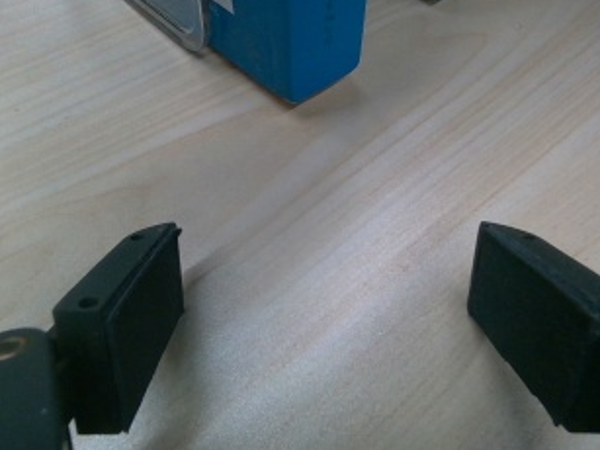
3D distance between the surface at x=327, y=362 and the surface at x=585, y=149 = 10.6 cm
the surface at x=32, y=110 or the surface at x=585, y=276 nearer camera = the surface at x=585, y=276
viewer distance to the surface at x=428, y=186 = 12.6 cm
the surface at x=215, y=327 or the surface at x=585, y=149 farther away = the surface at x=585, y=149
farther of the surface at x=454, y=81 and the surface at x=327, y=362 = the surface at x=454, y=81
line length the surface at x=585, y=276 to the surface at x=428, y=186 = 6.2 cm
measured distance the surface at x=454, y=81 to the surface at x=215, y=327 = 11.5 cm
